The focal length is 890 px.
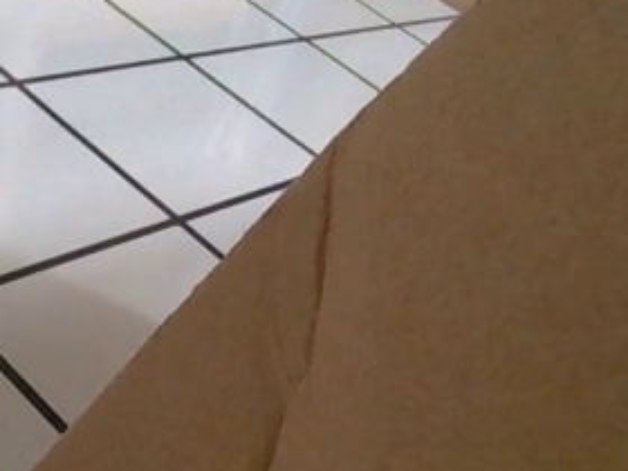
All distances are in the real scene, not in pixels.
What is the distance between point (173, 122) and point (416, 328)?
0.33 meters

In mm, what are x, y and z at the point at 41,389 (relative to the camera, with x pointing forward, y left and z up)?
(239, 76, -43)

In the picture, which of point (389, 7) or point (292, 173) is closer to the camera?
point (292, 173)

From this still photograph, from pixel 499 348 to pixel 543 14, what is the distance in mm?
24

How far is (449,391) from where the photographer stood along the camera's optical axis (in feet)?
0.21

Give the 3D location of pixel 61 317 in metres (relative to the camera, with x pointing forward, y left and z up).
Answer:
(0.264, 0.077, -0.025)

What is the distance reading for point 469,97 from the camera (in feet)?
0.23

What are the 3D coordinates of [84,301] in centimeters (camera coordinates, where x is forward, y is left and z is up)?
(27.4, 7.2, -2.1)

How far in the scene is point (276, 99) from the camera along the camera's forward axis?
1.453 feet

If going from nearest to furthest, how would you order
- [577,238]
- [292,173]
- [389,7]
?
[577,238] < [292,173] < [389,7]

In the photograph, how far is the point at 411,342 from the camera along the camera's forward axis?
0.07 metres

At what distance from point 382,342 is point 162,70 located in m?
0.37

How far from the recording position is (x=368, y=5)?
612mm

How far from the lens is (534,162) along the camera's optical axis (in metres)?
0.06

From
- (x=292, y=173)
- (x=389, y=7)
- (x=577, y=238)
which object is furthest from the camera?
(x=389, y=7)

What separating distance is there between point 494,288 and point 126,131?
32.0 cm

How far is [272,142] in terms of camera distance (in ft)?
1.33

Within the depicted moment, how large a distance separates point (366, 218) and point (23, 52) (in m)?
0.34

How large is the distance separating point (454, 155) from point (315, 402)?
2.7cm

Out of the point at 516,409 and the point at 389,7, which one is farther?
the point at 389,7

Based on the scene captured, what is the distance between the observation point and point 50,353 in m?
0.25

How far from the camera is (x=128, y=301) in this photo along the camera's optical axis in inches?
11.08
